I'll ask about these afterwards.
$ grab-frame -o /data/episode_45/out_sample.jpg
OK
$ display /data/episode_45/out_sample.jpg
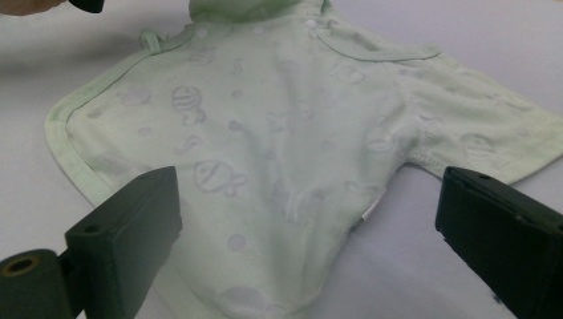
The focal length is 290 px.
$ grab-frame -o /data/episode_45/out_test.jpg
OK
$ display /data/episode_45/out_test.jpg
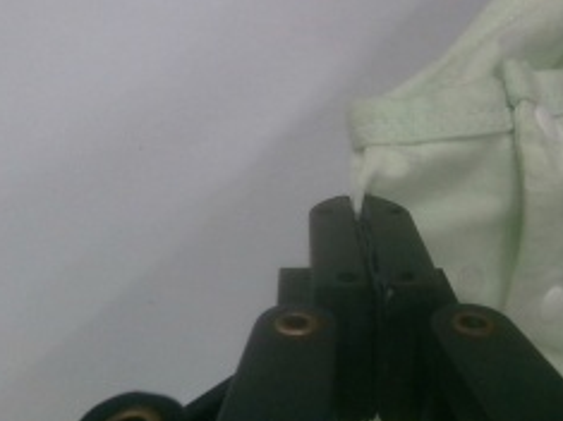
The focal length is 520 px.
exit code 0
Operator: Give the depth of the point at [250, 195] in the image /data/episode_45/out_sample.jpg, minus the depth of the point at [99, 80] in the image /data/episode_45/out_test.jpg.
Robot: -6 centimetres
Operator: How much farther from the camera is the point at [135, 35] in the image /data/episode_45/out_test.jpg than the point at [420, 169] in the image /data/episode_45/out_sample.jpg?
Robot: 6 centimetres
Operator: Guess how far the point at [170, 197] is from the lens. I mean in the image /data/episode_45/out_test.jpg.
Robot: 18 centimetres
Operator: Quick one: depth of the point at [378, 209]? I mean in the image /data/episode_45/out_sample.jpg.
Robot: 14 centimetres
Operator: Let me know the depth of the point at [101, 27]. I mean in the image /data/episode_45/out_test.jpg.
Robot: 22 centimetres
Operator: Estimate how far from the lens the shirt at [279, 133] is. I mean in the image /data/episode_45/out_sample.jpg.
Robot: 17 centimetres
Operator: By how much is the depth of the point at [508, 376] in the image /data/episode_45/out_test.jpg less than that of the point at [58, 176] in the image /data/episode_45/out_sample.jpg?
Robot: 10 centimetres
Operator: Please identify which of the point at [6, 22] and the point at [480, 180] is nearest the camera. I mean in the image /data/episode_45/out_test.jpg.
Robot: the point at [480, 180]
